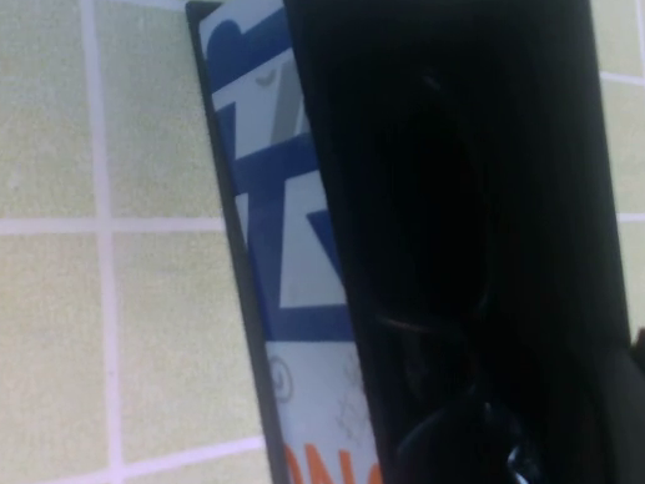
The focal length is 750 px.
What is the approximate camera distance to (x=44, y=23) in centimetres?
14.9

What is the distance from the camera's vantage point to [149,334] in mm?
154

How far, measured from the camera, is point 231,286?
0.165m

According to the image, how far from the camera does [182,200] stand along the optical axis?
6.34 inches

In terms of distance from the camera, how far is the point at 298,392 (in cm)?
15.4

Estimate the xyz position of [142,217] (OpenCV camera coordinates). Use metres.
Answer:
(-0.037, -0.005, 0.155)

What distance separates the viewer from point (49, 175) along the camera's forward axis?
0.479ft

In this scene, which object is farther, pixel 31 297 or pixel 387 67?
pixel 387 67

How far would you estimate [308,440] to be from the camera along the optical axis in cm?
15.3

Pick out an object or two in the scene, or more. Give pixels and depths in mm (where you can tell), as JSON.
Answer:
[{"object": "black glasses", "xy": [428, 208]}, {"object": "case", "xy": [260, 346], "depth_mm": 163}]

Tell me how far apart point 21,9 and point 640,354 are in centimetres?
12.5

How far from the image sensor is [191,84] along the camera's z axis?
0.166 metres

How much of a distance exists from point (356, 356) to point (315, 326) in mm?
13

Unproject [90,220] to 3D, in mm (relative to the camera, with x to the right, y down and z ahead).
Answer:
(-45, -4, 149)

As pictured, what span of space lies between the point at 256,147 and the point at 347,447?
0.062 metres

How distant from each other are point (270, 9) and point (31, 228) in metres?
0.061
